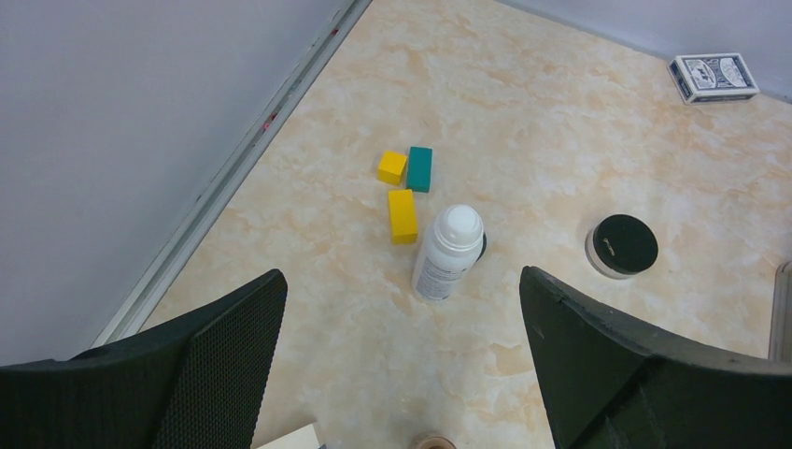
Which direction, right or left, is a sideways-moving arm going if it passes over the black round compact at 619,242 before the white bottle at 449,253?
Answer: left
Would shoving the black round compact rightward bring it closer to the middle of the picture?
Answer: no
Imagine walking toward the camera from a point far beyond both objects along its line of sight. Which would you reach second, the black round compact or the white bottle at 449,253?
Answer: the white bottle
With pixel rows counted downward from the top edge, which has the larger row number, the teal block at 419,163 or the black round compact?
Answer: the black round compact
